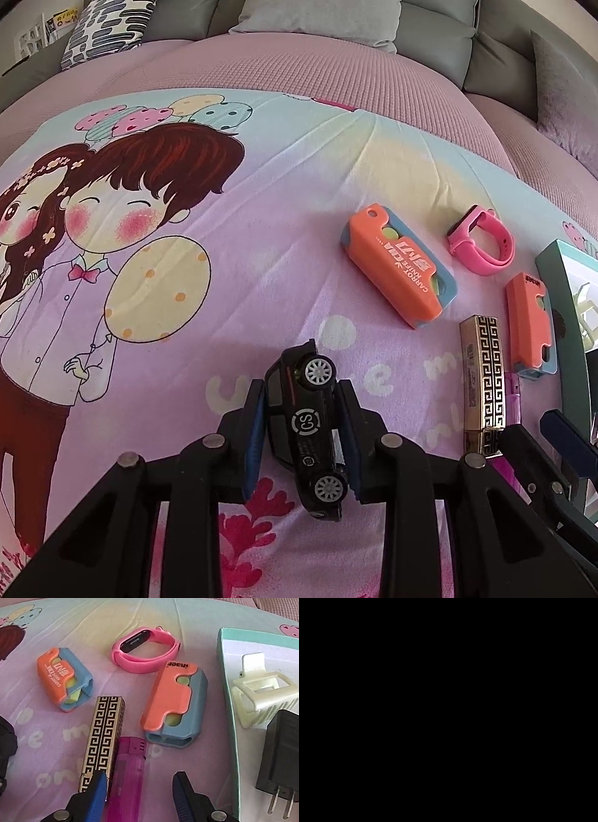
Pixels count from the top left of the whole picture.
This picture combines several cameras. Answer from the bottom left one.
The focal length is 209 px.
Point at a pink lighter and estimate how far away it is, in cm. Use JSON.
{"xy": [124, 800], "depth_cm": 12.5}
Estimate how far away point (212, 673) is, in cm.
18.1
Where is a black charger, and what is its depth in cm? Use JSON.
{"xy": [293, 753], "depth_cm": 10.1}
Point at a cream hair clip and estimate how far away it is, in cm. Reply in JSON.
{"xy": [266, 695], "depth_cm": 12.2}
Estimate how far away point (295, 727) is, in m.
0.107
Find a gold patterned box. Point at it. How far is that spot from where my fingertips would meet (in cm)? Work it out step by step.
Where the fingertips would meet: pixel (139, 779), depth ≈ 12.9 cm
Gold patterned box: pixel (103, 740), depth ≈ 14.4 cm
Forward = object depth − fingertip depth = 14.4 − 12.9 = 1.5 cm
Right of the fingertips ≈ -2.5 cm
Down from the fingertips ≈ -2.4 cm
Straight-line distance = √(forward² + right² + down²) = √(1.5² + (-2.5)² + (-2.4)²) = 3.8 cm
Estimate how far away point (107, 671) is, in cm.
19.6
